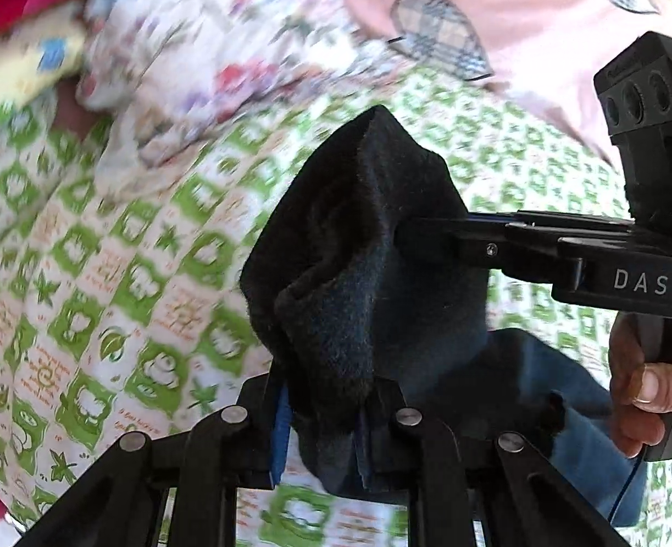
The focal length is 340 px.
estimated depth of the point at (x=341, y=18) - 0.426 m
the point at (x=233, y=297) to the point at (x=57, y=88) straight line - 0.288 m
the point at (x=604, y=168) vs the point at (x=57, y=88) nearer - the point at (x=57, y=88)
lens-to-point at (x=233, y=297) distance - 0.239 m
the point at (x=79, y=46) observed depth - 0.179 m
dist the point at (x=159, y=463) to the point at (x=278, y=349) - 0.048 m
